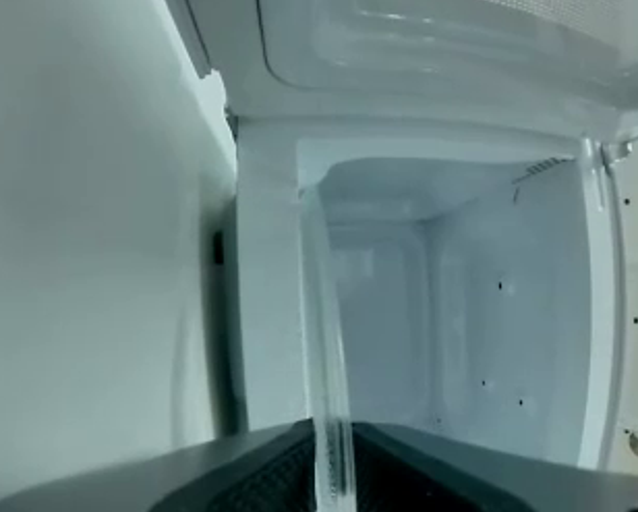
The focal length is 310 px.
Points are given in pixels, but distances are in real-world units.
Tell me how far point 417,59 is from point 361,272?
0.317 metres

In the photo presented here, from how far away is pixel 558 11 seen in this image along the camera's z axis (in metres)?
0.075

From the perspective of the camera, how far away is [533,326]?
227 millimetres

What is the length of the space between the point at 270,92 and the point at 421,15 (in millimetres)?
63

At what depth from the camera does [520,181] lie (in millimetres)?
209

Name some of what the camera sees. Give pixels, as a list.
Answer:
- plate (330, 394)

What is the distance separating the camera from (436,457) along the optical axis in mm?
71

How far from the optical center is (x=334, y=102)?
126 millimetres

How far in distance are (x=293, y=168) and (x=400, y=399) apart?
362 millimetres

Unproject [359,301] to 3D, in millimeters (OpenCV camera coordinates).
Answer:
(52, 60, 401)

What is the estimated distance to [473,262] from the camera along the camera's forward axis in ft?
1.036

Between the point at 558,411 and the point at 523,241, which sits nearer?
the point at 558,411

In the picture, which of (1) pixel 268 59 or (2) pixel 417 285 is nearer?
(1) pixel 268 59

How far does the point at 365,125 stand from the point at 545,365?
0.751ft

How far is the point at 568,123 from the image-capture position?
130mm

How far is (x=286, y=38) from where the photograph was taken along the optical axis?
0.089m

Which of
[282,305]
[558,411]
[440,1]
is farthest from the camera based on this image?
[558,411]

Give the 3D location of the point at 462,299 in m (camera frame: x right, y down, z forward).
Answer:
(0.171, 0.052, 0.348)
